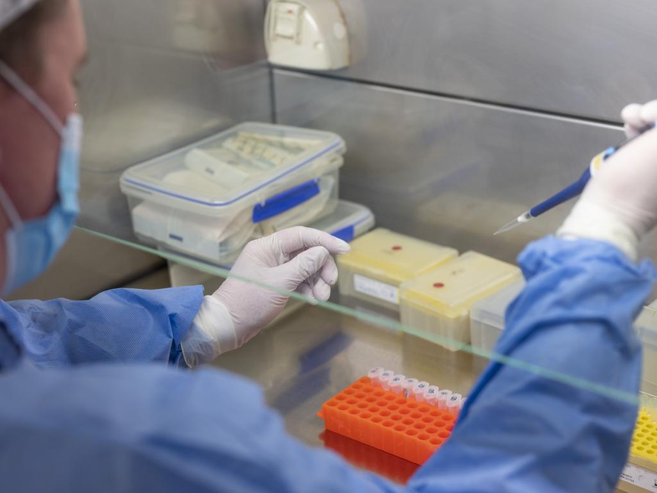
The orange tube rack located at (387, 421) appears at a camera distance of 1.18 m.
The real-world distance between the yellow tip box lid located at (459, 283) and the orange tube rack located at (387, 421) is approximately 0.19 m.
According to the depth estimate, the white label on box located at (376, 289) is 1.15 m from the camera.
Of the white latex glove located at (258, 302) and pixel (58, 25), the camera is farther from the white latex glove located at (258, 302).
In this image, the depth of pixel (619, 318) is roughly 0.86 m.
